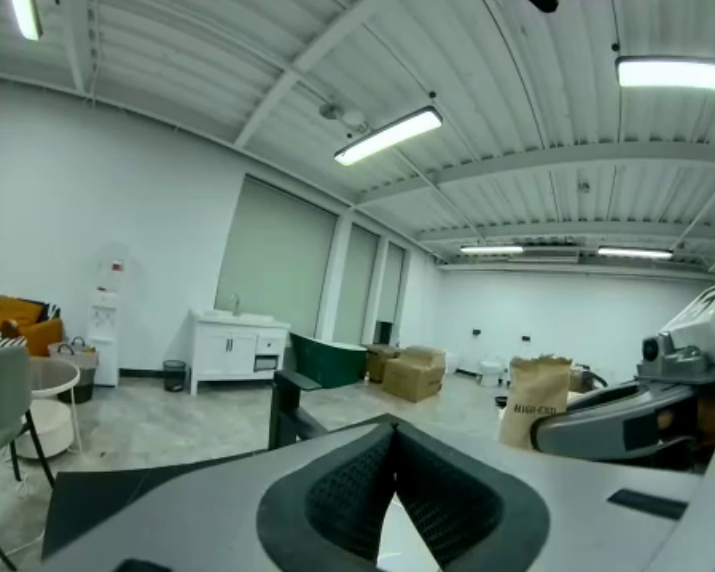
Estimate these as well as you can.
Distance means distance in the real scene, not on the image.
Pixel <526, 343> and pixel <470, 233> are 270.6 cm apart.
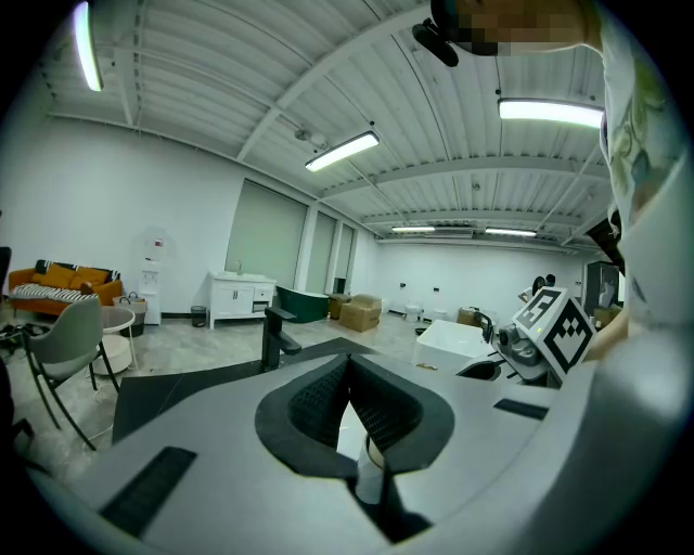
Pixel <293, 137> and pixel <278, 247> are 223.5 cm apart.
